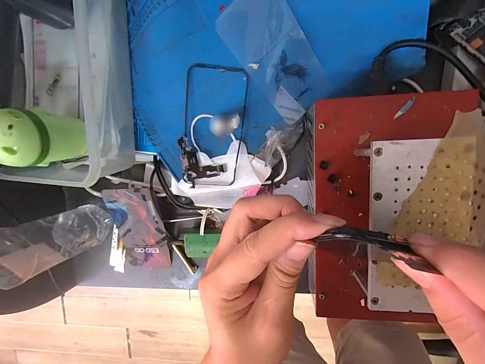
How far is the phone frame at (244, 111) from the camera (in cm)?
30.4
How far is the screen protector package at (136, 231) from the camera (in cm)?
37.2
